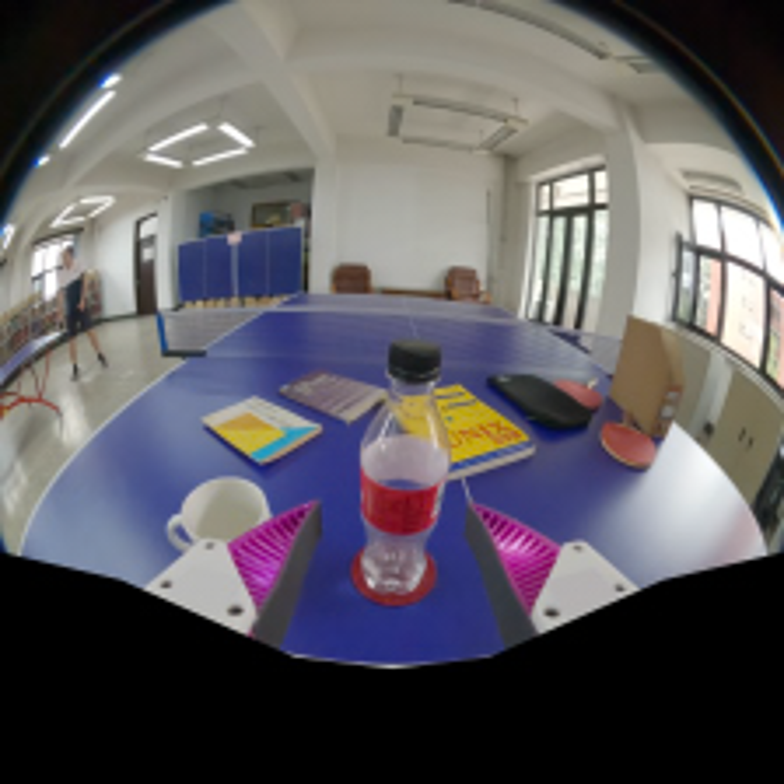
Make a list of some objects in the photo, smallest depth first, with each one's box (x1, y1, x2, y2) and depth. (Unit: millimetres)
clear plastic bottle: [354, 340, 452, 606], 175 mm
red round coaster: [350, 550, 438, 606], 260 mm
white mug: [168, 480, 270, 553], 265 mm
blue and yellow book: [203, 399, 322, 462], 492 mm
yellow book: [434, 385, 536, 480], 494 mm
red table tennis paddle: [602, 424, 658, 469], 510 mm
purple book: [280, 371, 385, 424], 630 mm
black pouch: [486, 374, 595, 430], 655 mm
red table tennis paddle: [553, 378, 602, 410], 732 mm
brown leather armchair: [332, 262, 371, 294], 5181 mm
brown leather armchair: [444, 266, 490, 304], 5361 mm

